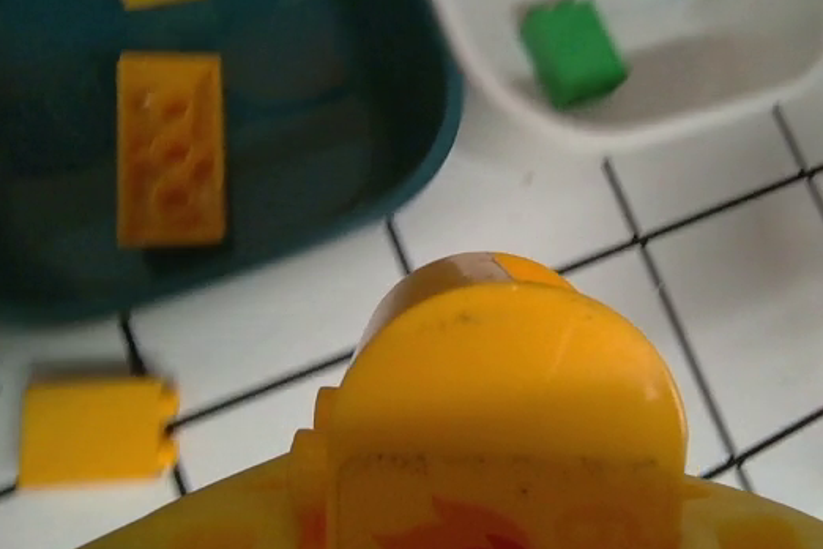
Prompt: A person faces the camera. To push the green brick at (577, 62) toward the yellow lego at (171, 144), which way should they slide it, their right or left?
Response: Right

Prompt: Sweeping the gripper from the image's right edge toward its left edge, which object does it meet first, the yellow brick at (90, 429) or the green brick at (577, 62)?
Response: The green brick

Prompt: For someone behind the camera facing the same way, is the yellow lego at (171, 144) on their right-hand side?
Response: No

